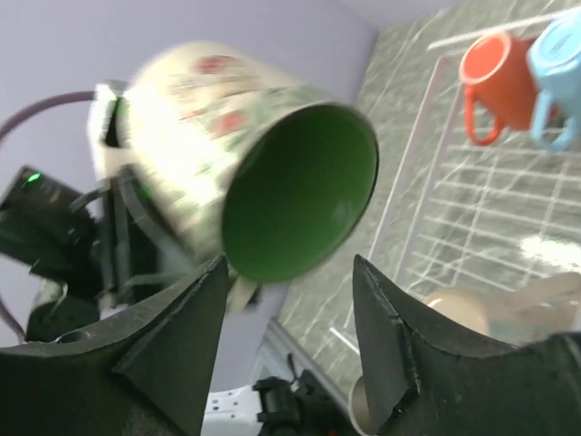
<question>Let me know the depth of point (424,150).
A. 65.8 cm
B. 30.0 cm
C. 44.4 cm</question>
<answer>A</answer>
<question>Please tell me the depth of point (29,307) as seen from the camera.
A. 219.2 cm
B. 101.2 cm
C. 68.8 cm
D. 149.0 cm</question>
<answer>C</answer>
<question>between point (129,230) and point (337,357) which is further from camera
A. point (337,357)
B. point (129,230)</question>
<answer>A</answer>
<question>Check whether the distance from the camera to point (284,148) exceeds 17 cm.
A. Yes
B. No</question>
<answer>A</answer>
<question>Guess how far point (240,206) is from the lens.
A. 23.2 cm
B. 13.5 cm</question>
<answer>A</answer>
